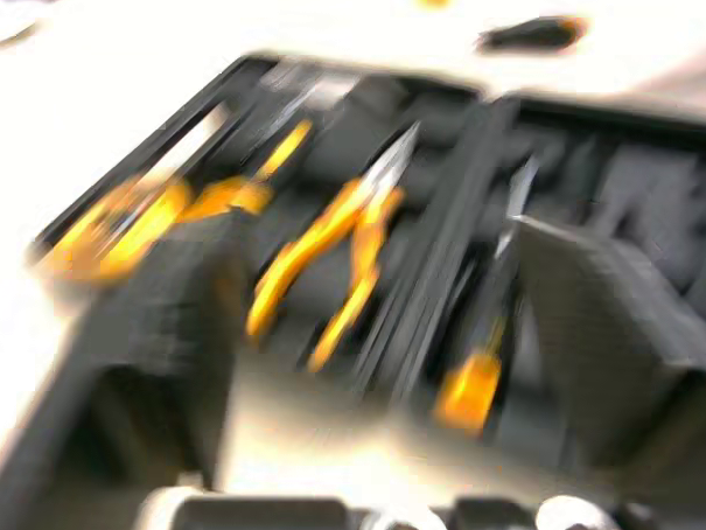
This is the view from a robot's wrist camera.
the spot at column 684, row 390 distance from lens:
6 centimeters
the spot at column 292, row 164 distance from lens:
28 centimeters
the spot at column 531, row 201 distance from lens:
25 centimeters
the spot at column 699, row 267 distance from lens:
22 centimeters
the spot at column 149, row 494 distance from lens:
7 centimeters
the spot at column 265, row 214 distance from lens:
26 centimeters
